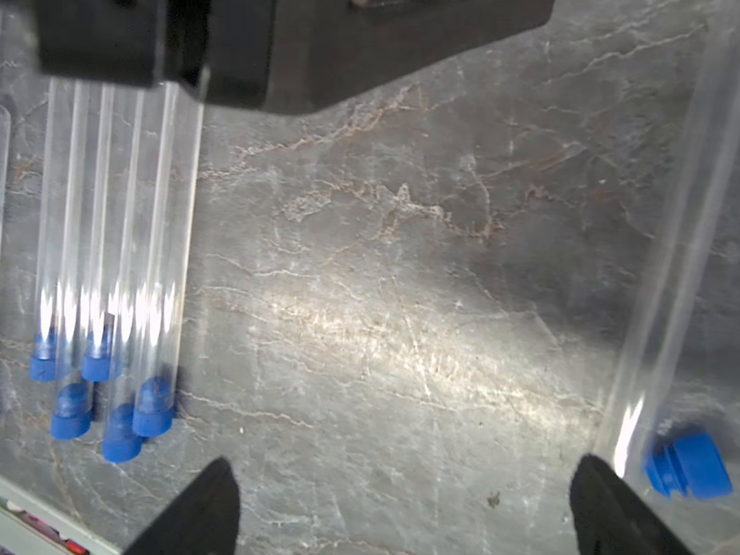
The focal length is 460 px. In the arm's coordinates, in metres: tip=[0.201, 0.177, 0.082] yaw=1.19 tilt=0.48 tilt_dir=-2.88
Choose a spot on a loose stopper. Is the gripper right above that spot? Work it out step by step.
Loose stopper: at (688, 473)
Going straight down, the gripper lands at: (466, 361)
Error right in the image ≈ 0.071 m
Error up in the image ≈ -0.023 m
Image right, in the arm's axes = (cos(yaw), sin(yaw)) = (cos(1.19), sin(1.19)) = (0.372, 0.928)
Image up, in the arm's axes = (-sin(yaw), cos(yaw)) = (-0.928, 0.372)
Move = error right · image right + error up · image up = 0.071 · (0.372, 0.928) + (-0.023) · (-0.928, 0.372) = (0.048, 0.057) m
New position = tip + move = (0.201, 0.177) + (0.048, 0.057) = (0.249, 0.234) m
Distance to move = √(0.048² + 0.057²) = 0.075 m
Lined up (within 0.02 m)? 0.075 ≥ 0.02, so no
